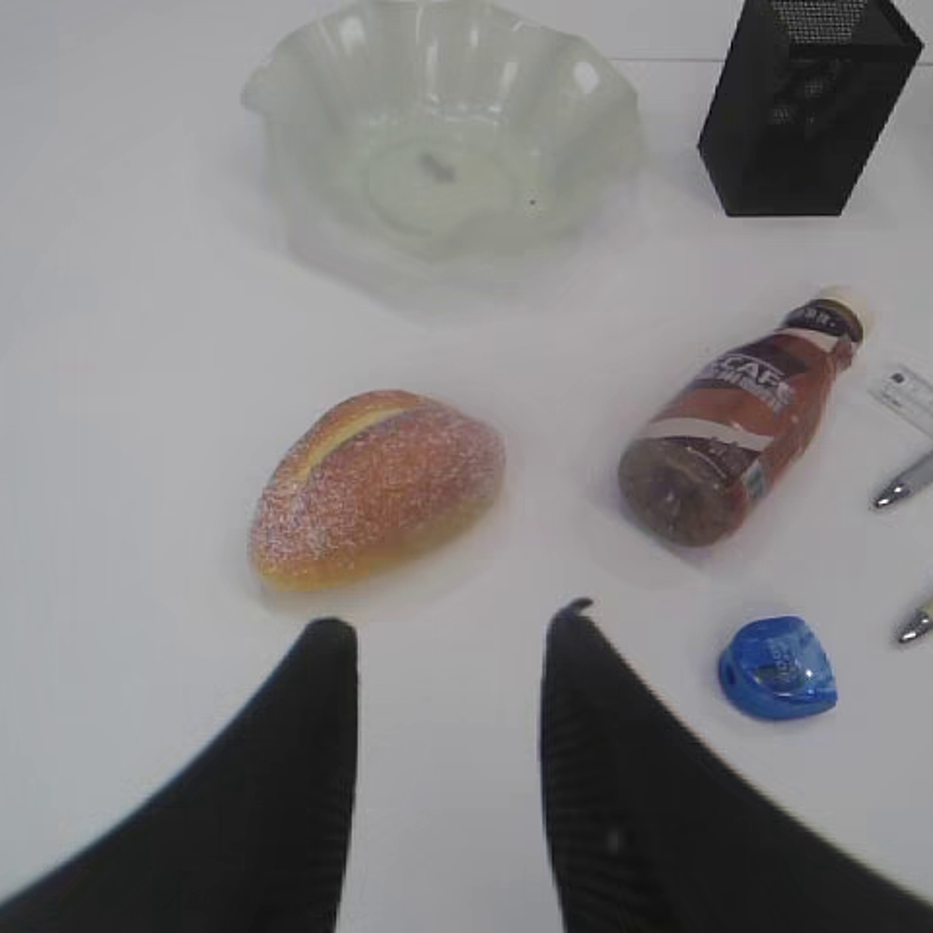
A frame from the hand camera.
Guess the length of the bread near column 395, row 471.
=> 10.3 centimeters
